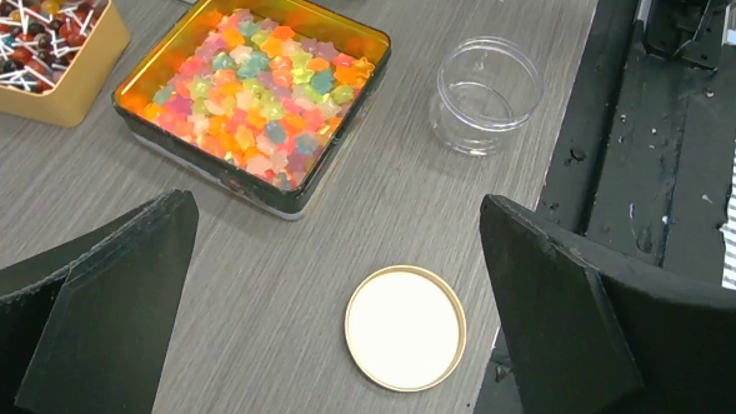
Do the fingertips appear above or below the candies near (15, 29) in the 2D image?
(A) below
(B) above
A
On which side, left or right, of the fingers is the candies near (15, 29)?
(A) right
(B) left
B
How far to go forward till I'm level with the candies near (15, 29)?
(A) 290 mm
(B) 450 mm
A
